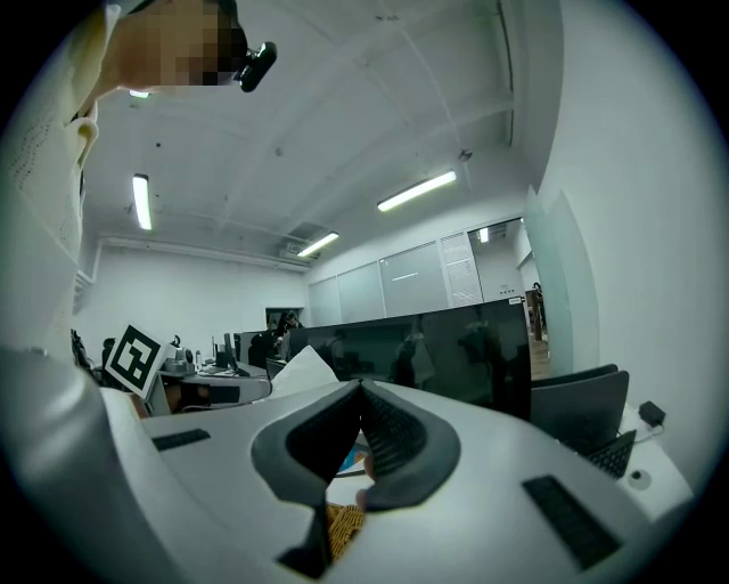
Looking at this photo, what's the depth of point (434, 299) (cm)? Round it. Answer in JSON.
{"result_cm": 262}
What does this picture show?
A wide fisheye view of a white-walled office, with a dark gripper in front, monitors and desks behind it, and a person with a blurred face at the upper left.
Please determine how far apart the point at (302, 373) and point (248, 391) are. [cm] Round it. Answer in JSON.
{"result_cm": 7}
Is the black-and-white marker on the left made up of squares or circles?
Squares
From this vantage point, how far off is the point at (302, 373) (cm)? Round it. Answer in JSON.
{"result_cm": 20}
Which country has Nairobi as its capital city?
Nairobi is the capital of Kenya.
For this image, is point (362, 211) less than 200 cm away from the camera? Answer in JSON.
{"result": false}
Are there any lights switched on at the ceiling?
Yes
